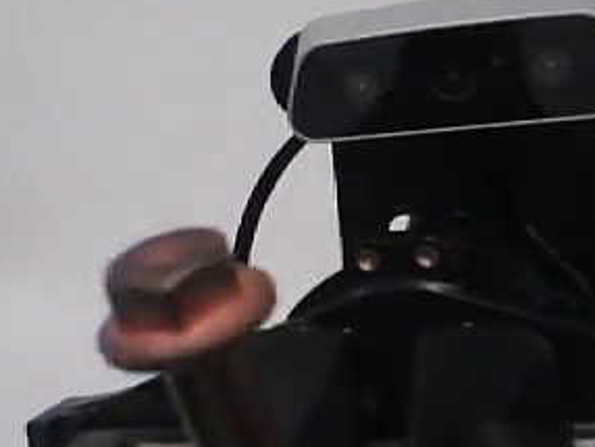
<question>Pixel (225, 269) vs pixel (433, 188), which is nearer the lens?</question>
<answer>pixel (225, 269)</answer>
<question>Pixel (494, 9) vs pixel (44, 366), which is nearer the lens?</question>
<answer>pixel (494, 9)</answer>
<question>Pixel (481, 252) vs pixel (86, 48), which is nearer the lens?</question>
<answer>pixel (481, 252)</answer>
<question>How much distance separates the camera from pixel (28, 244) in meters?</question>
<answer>0.84</answer>
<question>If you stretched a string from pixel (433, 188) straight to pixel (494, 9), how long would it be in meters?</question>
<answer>0.04</answer>
